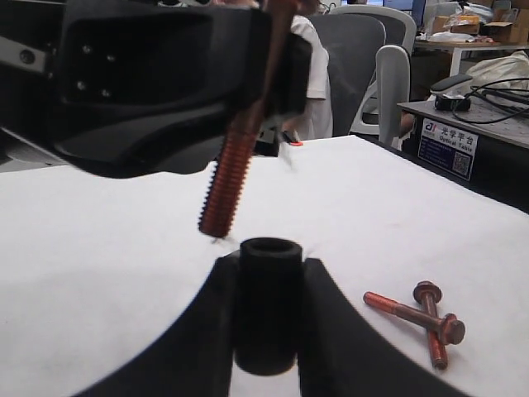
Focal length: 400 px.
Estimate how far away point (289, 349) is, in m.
0.10
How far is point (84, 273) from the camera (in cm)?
34.6
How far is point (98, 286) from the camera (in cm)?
32.9
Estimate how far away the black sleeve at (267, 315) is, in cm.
10.4
